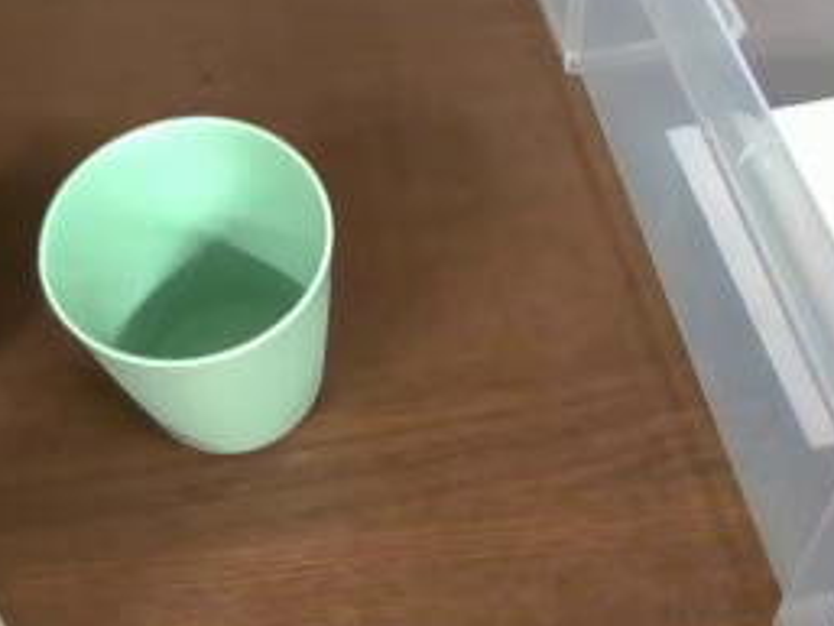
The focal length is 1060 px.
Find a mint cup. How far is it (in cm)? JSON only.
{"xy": [183, 244], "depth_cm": 33.1}
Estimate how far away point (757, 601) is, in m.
0.291
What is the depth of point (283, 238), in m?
0.322
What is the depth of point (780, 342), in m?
0.243
